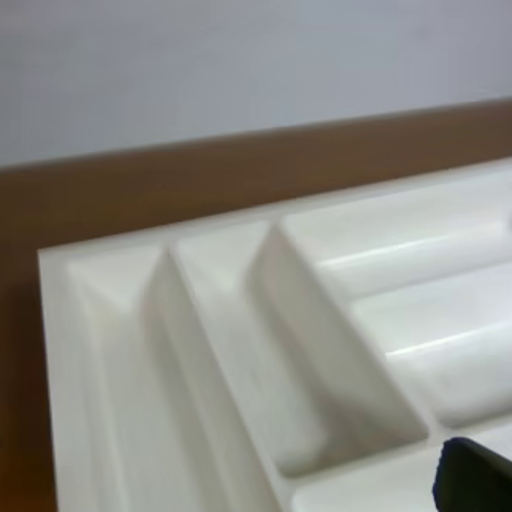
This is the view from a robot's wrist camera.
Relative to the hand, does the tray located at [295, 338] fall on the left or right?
Should be right.
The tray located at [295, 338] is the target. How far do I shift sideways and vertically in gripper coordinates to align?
It's 68 mm right and 116 mm down in the gripper's frame.
